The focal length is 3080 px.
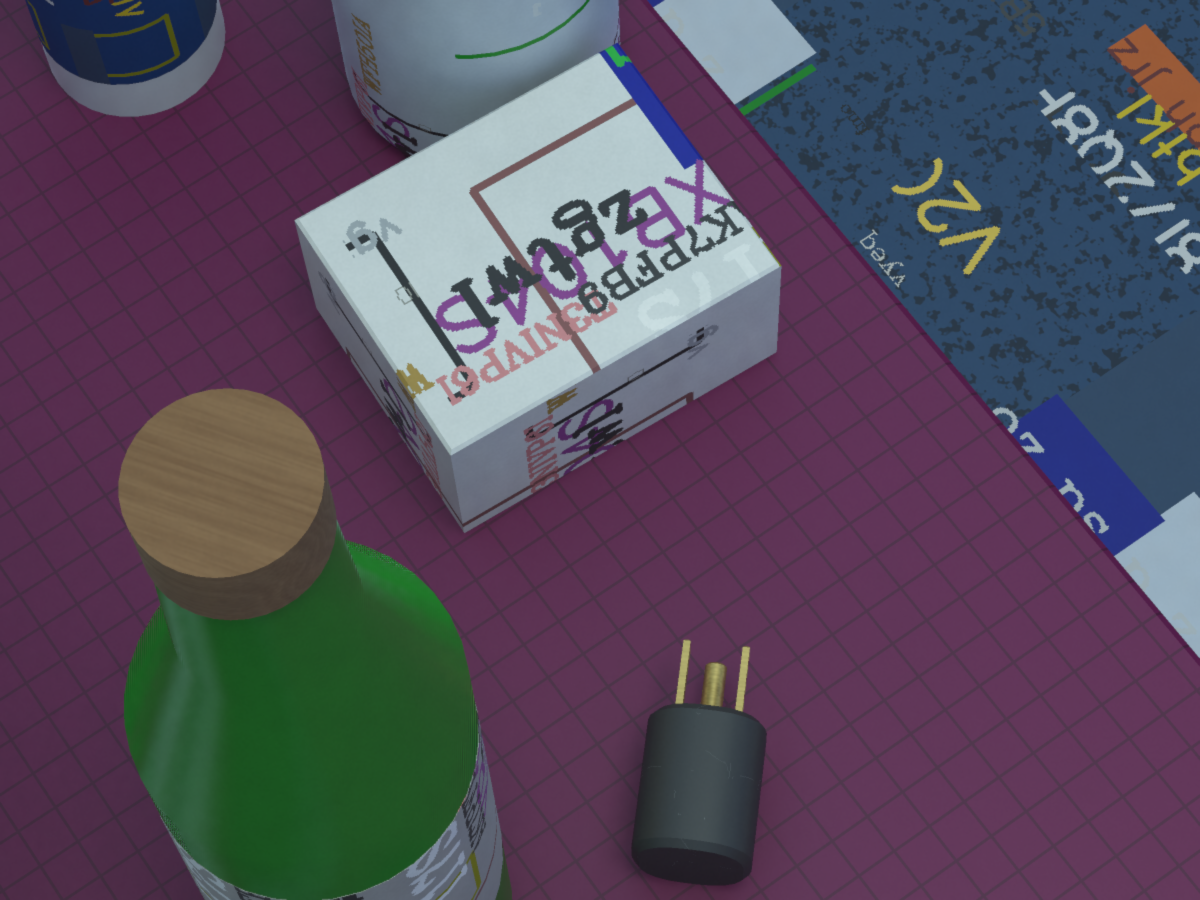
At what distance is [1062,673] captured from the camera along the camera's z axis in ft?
2.218

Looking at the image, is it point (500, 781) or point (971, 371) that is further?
point (971, 371)

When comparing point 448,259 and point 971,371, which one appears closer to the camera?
point 448,259

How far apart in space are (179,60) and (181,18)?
0.015 m

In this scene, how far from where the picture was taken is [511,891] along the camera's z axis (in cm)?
65.8

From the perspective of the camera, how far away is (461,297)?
66.8 centimetres

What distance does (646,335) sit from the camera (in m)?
0.663

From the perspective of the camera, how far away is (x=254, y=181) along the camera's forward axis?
73.2 centimetres

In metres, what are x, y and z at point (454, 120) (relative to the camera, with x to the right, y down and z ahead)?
(-0.033, -0.075, 0.705)

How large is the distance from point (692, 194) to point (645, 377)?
41 millimetres

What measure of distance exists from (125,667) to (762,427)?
0.153 metres

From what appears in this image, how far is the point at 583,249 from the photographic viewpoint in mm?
672

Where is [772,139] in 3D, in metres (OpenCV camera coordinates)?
(0.082, -0.148, 1.471)

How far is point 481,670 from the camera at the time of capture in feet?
2.232

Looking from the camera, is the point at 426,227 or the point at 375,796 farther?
the point at 426,227

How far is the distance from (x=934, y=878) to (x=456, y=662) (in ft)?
0.558

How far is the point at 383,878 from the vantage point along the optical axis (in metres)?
0.541

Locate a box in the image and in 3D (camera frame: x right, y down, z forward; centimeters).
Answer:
(542, 285), at (-1.2, -3.6, 66.9)
